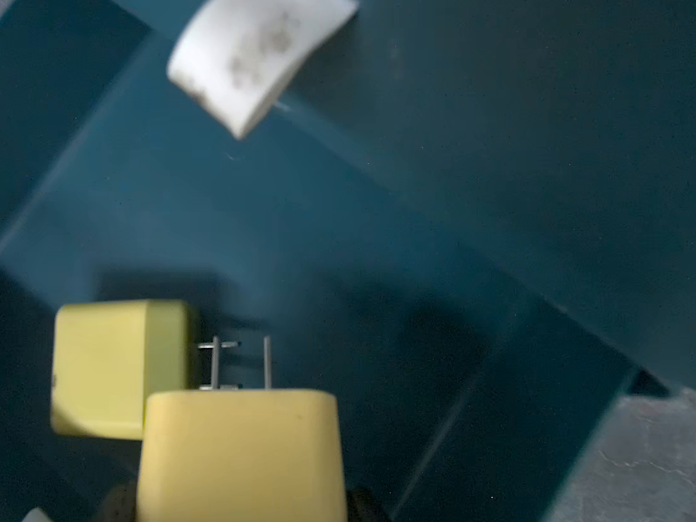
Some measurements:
distance from camera to the point at (252, 410)? Report lengths in cm.
8.3

Compare the depth of the yellow plug at (236, 467) and the point at (614, 507). Which is farther? If something is missing from the image, reply "NOT_FOUND".
point at (614, 507)

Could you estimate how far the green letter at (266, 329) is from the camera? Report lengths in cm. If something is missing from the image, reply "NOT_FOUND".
NOT_FOUND

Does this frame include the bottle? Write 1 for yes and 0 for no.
0

